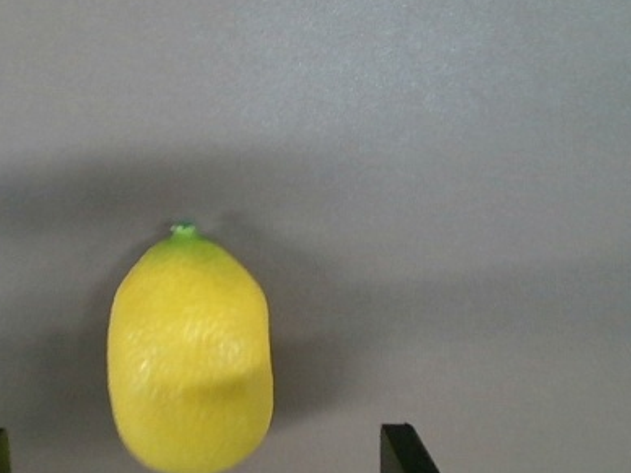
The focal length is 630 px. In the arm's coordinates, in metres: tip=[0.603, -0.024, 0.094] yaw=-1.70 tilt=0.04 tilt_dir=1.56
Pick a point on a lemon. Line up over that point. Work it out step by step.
Lemon: pixel (189, 329)
Spot straight below the gripper: (208, 374)
Offset right in the picture ≈ -0.006 m
Offset up in the picture ≈ 0.014 m
Picture right, in the arm's axes = (cos(yaw), sin(yaw)) = (cos(-1.70), sin(-1.70)) = (-0.129, -0.992)
Picture up, in the arm's axes = (-sin(yaw), cos(yaw)) = (0.992, -0.129)
Move = offset right * picture right + offset up * picture up = -0.006 * (-0.129, -0.992) + 0.014 * (0.992, -0.129) = (0.015, 0.004) m
Goal = tip + move = (0.603, -0.024) + (0.015, 0.004) = (0.618, -0.020) m
Distance to move = sqrt(0.015^2 + 0.004^2) = 0.016 m
Already lined up (within 0.02 m)? 0.016 < 0.02, so yes
